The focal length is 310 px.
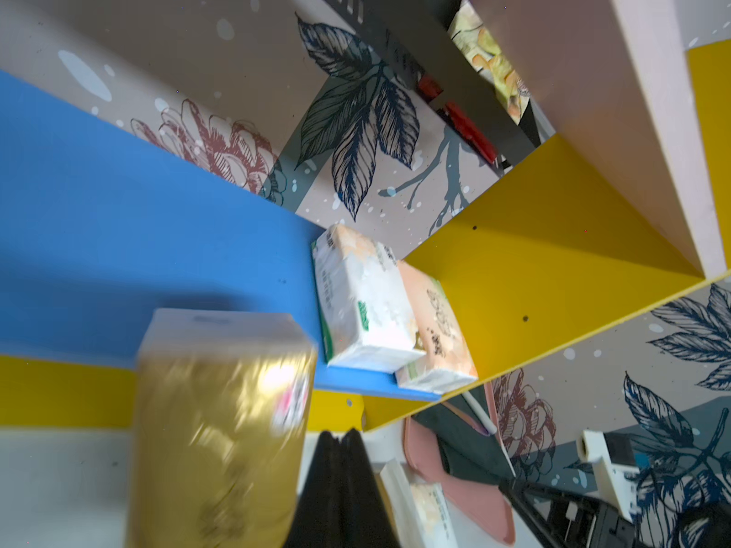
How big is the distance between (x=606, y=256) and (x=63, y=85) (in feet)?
2.23

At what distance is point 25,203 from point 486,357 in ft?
1.37

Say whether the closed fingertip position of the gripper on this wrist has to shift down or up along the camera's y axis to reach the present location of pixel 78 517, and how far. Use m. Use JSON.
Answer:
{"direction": "down", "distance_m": 0.127}

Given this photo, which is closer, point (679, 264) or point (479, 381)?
point (679, 264)

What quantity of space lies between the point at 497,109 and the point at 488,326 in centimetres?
24.1

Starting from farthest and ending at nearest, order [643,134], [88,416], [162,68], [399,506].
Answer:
[162,68] > [399,506] > [88,416] > [643,134]

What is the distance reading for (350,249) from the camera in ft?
1.04

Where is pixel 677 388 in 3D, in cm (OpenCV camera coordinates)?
(56.8, 19.7, 62.2)

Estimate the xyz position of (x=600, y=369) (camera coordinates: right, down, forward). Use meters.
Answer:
(0.496, 0.190, 0.706)

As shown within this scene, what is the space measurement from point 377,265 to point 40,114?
0.997 feet

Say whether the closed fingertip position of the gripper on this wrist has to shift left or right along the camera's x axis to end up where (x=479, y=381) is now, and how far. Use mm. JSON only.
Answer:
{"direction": "right", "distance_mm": 133}

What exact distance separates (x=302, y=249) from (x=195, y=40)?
1.043 feet

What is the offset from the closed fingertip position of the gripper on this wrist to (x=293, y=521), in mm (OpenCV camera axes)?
(-7, -1, -33)

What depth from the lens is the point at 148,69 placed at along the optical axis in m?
0.40

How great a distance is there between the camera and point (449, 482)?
526 millimetres

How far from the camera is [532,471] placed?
74.3cm

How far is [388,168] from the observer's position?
0.64m

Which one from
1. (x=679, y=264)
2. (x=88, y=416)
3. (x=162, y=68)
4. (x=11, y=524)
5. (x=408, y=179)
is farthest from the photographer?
(x=408, y=179)

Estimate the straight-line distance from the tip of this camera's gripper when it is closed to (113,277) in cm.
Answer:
19.4

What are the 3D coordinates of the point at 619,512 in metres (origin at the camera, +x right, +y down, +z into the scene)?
(0.259, 0.230, 0.346)

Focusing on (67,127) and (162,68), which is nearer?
(67,127)

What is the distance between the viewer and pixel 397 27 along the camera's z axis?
295 mm

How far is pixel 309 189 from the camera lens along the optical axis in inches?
24.30

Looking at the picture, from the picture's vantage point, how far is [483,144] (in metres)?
0.44

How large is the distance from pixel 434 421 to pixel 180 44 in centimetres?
67.3

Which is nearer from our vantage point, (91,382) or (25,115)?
(25,115)

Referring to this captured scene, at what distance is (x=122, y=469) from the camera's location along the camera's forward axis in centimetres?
25.2
